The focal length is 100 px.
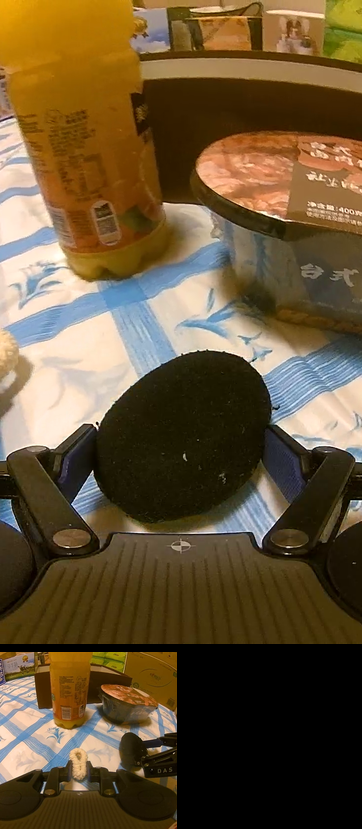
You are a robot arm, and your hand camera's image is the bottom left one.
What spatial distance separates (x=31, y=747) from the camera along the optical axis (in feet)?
0.629

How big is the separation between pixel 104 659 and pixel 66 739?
57.6 cm

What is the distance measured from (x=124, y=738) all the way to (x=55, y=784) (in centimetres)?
18.0

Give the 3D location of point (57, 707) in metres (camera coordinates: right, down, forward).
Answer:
(-0.067, -0.074, 0.209)

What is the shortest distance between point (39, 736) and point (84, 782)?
0.470ft

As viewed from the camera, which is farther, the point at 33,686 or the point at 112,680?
the point at 33,686

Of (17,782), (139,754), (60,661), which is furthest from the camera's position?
(139,754)

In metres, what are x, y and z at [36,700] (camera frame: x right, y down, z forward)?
(-0.192, -0.151, 0.322)

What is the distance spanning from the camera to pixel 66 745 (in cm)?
21.2

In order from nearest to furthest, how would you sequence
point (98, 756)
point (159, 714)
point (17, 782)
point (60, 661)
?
point (17, 782)
point (60, 661)
point (98, 756)
point (159, 714)

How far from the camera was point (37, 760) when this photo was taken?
0.177 meters

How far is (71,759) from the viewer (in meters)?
0.158

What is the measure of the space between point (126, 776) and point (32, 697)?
0.411 m

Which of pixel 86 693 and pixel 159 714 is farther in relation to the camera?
pixel 159 714

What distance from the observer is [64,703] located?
0.648 ft

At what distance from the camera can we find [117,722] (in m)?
0.278

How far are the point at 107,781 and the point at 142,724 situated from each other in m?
0.306

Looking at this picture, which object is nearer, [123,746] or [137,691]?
[123,746]

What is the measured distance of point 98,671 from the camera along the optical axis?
1.534ft

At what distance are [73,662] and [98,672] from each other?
0.494 feet

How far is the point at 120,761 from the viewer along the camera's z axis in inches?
8.06

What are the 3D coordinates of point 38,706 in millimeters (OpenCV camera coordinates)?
(-155, -108, 277)

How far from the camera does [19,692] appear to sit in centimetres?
36.7
